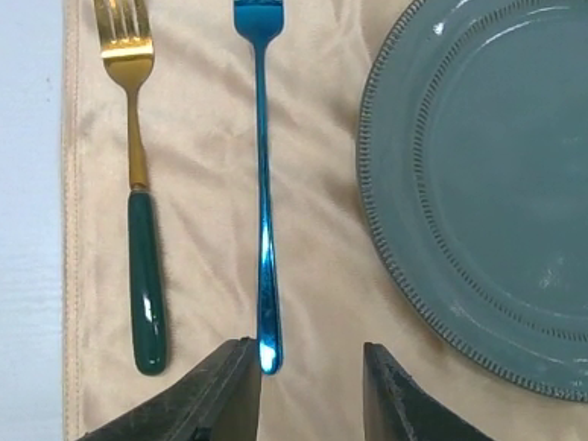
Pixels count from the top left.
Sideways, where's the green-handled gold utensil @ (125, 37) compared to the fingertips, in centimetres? left 9.3 cm
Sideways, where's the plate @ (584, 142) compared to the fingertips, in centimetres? right 12.3 cm
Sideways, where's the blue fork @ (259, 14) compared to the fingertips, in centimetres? left 3.1 cm
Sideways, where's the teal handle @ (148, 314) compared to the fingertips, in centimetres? left 7.5 cm
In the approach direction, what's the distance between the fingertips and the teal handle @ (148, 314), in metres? about 0.070 m
